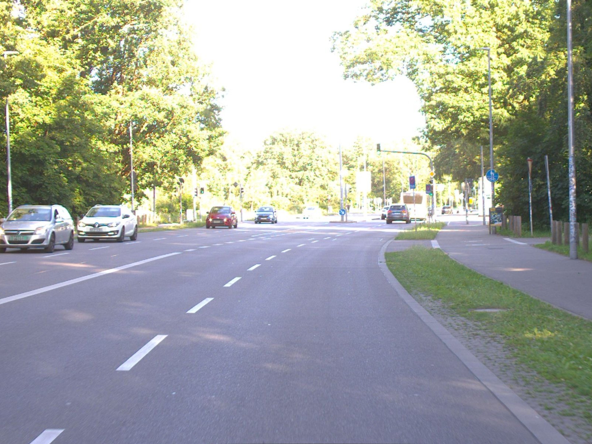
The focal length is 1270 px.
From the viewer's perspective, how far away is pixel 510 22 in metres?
71.6

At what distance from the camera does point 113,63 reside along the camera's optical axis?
3112 inches

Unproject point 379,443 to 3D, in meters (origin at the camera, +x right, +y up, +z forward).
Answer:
(0.54, -1.41, 8.15)

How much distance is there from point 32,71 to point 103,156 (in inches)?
767

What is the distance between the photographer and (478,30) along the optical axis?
2802 inches

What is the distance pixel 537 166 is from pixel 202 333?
140ft

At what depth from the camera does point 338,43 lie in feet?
244

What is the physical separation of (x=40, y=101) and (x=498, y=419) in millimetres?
57421

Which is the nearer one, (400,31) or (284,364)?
(284,364)

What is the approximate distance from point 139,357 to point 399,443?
15.8 feet

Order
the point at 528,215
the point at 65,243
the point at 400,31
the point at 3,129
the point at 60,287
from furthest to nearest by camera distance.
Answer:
the point at 400,31, the point at 3,129, the point at 528,215, the point at 65,243, the point at 60,287

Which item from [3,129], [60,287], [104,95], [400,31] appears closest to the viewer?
[60,287]

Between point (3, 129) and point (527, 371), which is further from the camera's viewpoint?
point (3, 129)

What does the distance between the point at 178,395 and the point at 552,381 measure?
319 cm

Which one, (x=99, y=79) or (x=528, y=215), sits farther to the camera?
(x=99, y=79)

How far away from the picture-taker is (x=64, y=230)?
3917 cm

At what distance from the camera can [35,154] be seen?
67480 millimetres

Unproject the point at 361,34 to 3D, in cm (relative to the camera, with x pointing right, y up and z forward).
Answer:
(374, 1064, 7260)

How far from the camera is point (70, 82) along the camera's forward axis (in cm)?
6858

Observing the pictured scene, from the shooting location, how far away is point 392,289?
2270 cm

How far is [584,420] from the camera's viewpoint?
353 inches

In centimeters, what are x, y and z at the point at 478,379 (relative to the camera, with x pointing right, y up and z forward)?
(159, -136, 1100)

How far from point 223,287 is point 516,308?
21.8 feet
